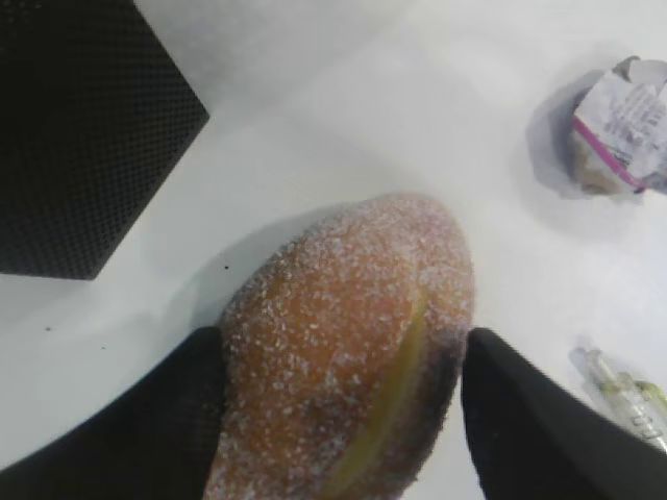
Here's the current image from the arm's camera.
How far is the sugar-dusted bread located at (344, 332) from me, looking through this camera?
Somewhere near 4.2 inches.

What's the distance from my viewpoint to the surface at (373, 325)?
About 4.3 inches.

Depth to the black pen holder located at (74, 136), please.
Estimated at 4.9 inches.

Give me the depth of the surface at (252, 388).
The camera is 4.2 inches from the surface at (252, 388).

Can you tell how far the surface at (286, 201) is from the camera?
Estimated at 6.8 inches.

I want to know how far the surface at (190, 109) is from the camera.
I'd say 6.6 inches.

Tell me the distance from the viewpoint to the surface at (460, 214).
Maybe 6.8 inches.

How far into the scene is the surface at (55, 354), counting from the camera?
6.5 inches, roughly.

